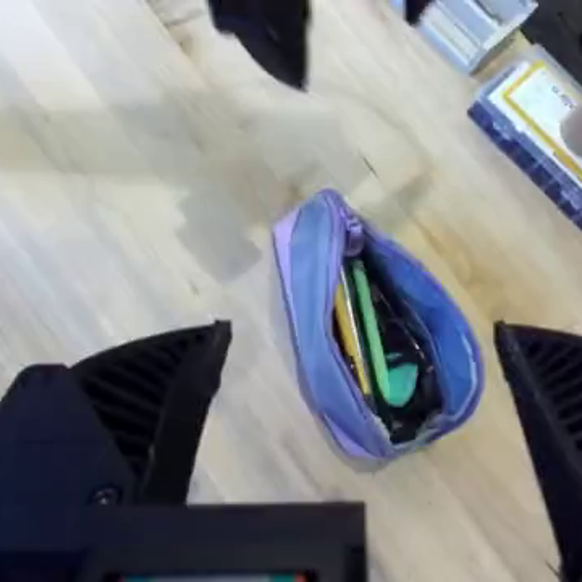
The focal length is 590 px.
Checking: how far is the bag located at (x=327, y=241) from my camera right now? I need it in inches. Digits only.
16.6

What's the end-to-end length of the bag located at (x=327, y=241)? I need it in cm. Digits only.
21.6

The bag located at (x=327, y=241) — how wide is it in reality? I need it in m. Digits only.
0.123

